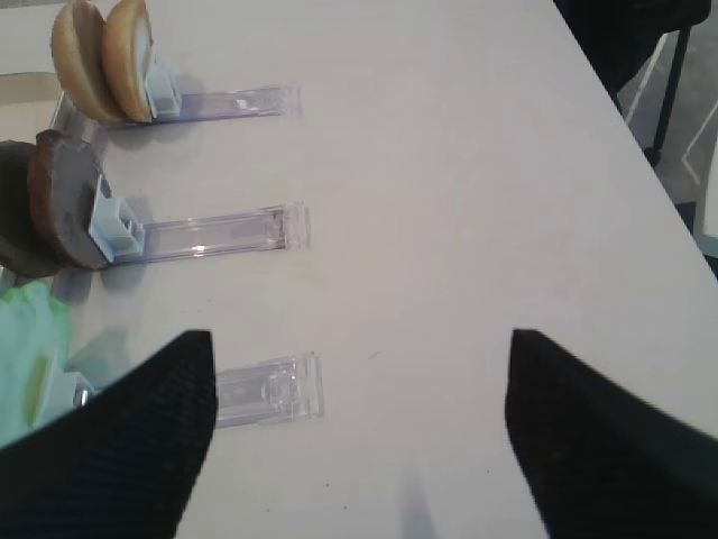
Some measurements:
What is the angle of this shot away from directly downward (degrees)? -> 35
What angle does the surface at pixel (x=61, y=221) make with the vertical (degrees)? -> 2
